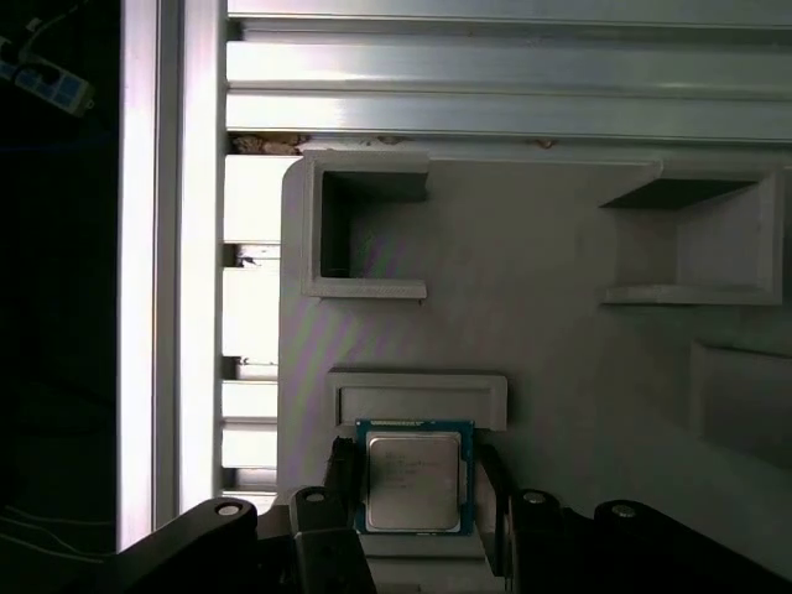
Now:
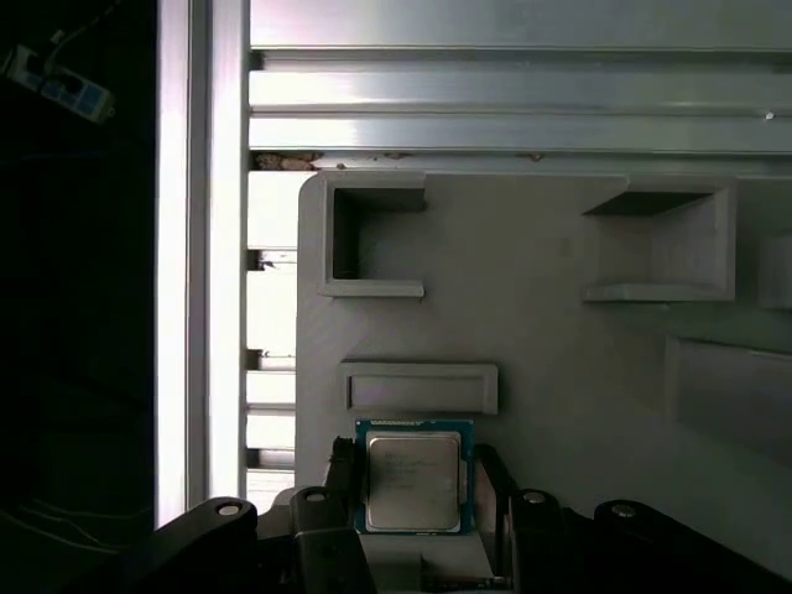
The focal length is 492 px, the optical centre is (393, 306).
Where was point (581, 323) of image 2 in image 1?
[597, 328]
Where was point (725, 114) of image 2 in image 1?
[755, 98]
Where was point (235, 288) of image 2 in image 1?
[210, 288]
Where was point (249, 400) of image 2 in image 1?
[225, 413]
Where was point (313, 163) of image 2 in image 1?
[299, 147]
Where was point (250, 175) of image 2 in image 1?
[227, 159]
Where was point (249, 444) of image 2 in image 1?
[225, 463]
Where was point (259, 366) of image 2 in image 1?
[236, 375]
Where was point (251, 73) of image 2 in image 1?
[229, 44]
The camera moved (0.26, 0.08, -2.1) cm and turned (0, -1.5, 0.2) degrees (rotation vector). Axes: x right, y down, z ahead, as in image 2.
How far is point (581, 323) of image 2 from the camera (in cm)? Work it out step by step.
Match in image 1: (597, 328)
Lens distortion: small
Corrected for the turn = (597, 328) rotated by (0, 1.5, -0.2) degrees = (612, 328)
Disparity in x = 612 - 581 = 31 px
Pixels from centre = 612 - 393 = 219 px
Depth = (focal length * move right - pixels from centre * move ahead) / disparity = (492 * 0.26 - 219 * (-2.1)) / 31 = (127.92 - (-459.9)) / 31 = 587.82 / 31 = 19.0 cm
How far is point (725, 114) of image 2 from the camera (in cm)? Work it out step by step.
Match in image 1: (755, 98)
Lens distortion: small
Corrected for the turn = (755, 98) rotated by (0, 1.5, -0.2) degrees = (774, 93)
Disparity in x = 774 - 725 = 49 px
Pixels from centre = 774 - 393 = 381 px
Depth = (focal length * move right - pixels from centre * move ahead) / disparity = (492 * 0.26 - 381 * (-2.1)) / 49 = (127.92 - (-800.1)) / 49 = 928.02 / 49 = 18.9 cm
